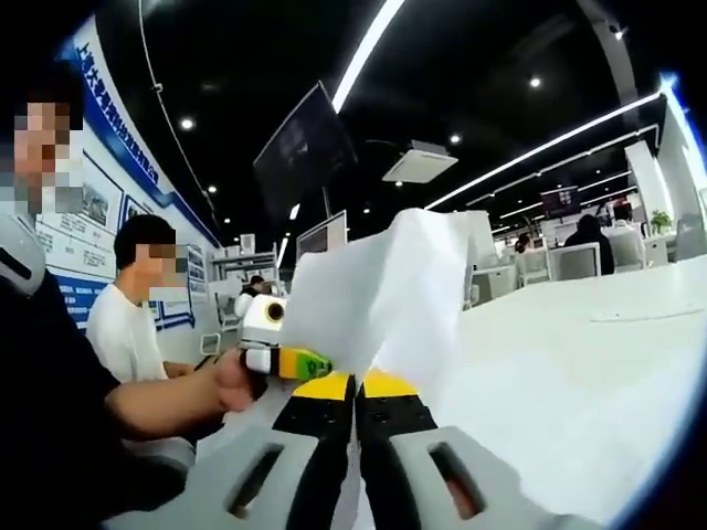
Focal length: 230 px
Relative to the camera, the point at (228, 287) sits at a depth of 4.083 m.
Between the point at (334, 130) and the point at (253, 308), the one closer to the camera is the point at (253, 308).
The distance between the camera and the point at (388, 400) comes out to 0.089 m.
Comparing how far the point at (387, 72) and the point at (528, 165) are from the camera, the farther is the point at (528, 165).
